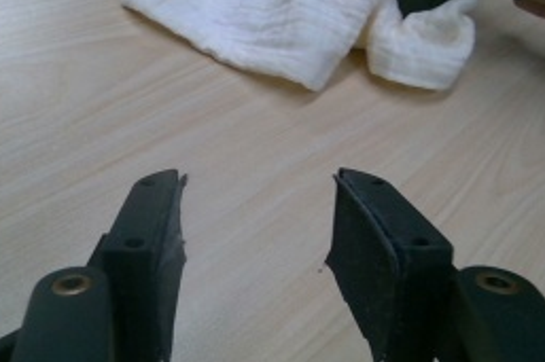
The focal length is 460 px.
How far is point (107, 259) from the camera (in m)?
0.074
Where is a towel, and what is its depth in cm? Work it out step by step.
Position in the image: (280, 3)
Opposite edges: (134, 10), (474, 5)
Size in pixels = √((474 - 134)² + (10 - 5)²) = 340 px
Actual size ≈ 20.8 cm
Depth = focal length · actual size / size in pixels = 460 · 20.8 / 340 = 28.1 cm
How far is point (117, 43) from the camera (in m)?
0.241
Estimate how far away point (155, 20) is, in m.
0.260
